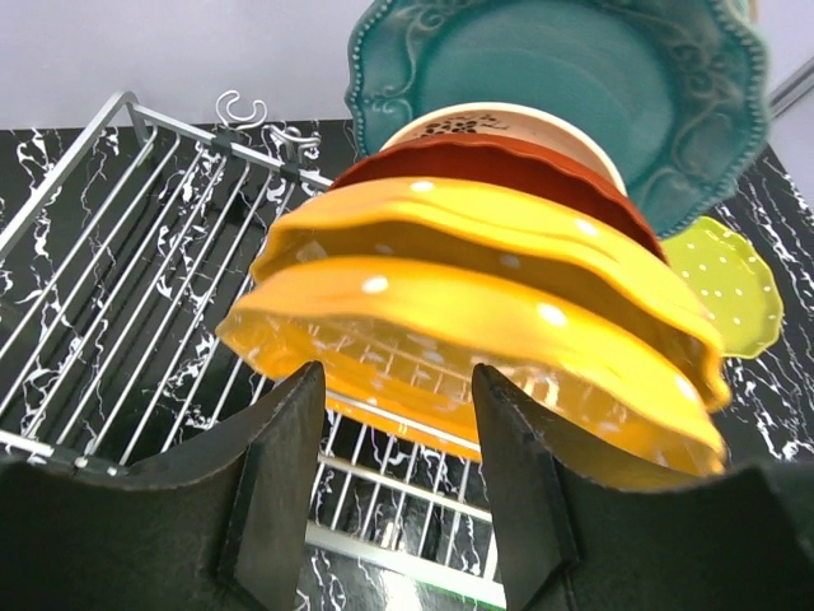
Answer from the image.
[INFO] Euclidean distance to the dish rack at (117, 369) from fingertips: 14.9 in.
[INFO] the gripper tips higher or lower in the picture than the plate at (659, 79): Lower.
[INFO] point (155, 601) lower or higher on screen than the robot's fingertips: Lower.
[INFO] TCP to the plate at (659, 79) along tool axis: 5.6 in.
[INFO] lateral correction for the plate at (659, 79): Right.
